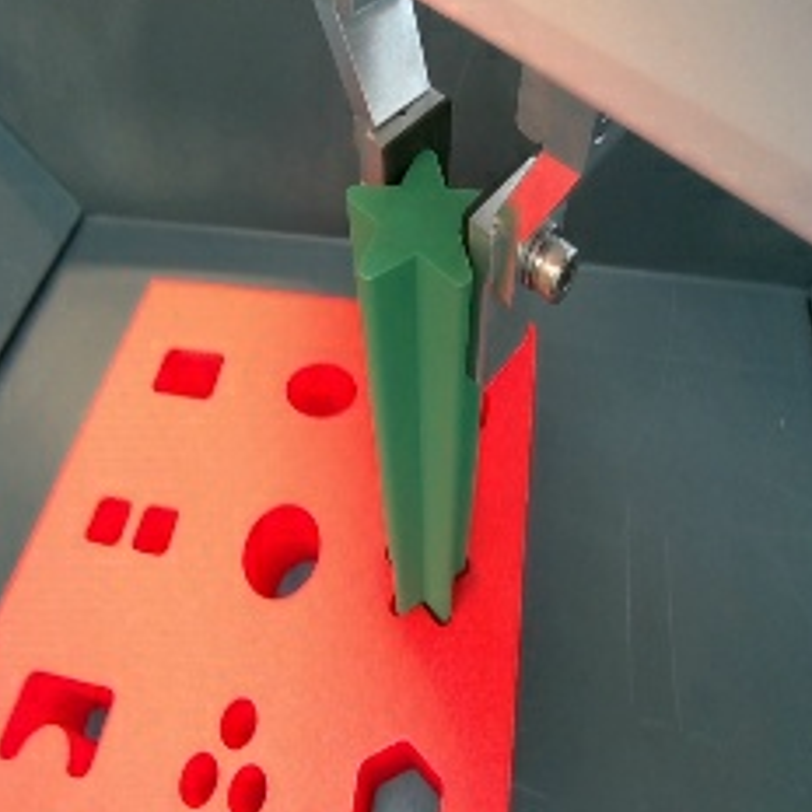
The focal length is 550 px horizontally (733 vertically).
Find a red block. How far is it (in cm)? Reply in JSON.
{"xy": [250, 677], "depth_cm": 22.4}
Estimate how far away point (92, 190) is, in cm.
42.3
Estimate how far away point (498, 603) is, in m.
0.233
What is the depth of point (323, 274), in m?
0.392
